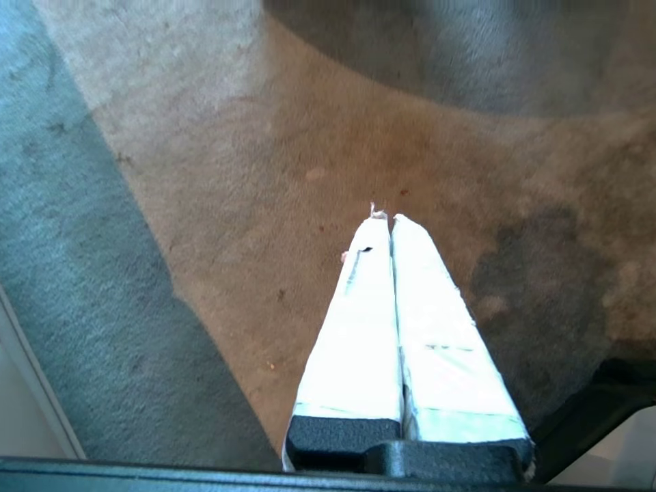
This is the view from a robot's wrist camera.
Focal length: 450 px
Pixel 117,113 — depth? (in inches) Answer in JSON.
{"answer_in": 25.4}
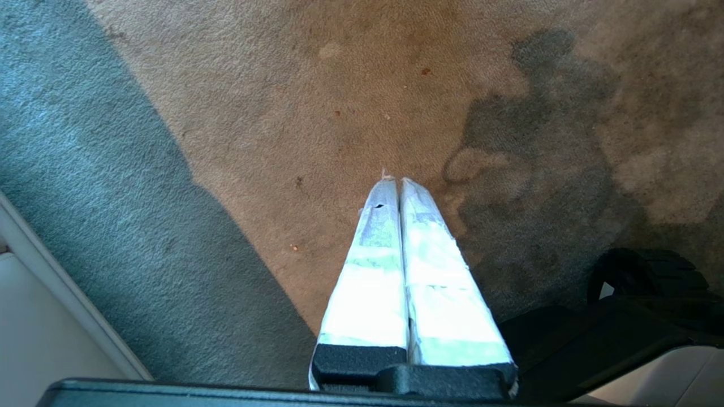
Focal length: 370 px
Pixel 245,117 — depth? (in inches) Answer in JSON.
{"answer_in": 19.0}
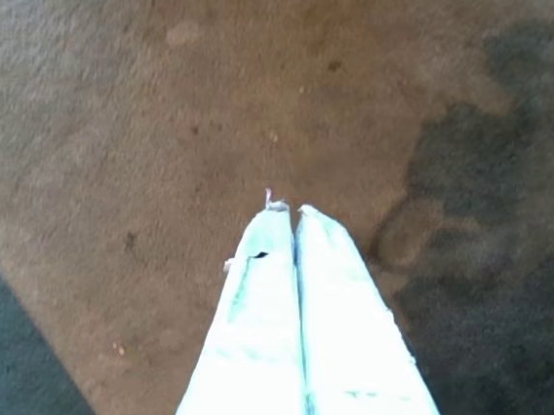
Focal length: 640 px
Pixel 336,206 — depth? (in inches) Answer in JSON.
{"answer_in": 20.7}
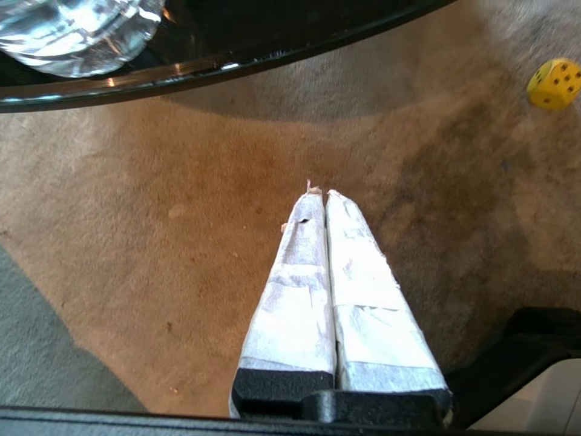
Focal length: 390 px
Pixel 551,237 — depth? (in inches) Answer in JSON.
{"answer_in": 22.8}
